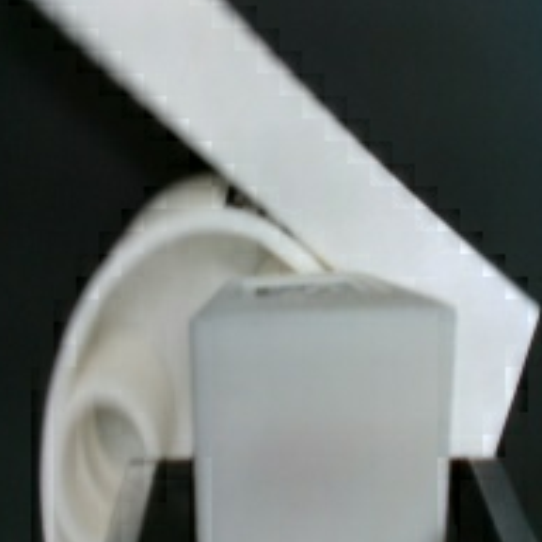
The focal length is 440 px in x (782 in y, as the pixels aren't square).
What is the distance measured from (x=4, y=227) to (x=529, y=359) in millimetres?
186

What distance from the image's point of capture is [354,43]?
0.146 m

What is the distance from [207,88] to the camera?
11.7 centimetres

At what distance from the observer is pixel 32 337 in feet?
0.515

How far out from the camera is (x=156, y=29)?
114 mm

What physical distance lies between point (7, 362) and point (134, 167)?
0.060 metres

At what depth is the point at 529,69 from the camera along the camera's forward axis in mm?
148

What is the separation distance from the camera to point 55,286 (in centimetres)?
15.5

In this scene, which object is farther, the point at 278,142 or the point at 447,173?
the point at 447,173

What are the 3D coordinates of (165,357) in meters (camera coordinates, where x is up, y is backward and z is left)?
(-0.016, -0.150, 0.035)

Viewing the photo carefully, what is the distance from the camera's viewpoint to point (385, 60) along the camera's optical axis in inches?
5.78

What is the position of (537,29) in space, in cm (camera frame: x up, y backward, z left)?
(4.6, -14.6, -9.0)

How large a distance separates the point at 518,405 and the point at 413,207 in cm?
7.8

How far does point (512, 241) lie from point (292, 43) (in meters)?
0.088

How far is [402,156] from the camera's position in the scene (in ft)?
0.497

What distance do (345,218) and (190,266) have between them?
2.02 inches

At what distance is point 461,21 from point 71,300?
0.465 feet

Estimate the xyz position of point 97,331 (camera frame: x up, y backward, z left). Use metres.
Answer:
(-0.010, -0.136, 0.052)

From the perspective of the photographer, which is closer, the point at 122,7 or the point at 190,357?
the point at 122,7

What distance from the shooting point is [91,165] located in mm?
149

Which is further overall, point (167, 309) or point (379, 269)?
point (167, 309)
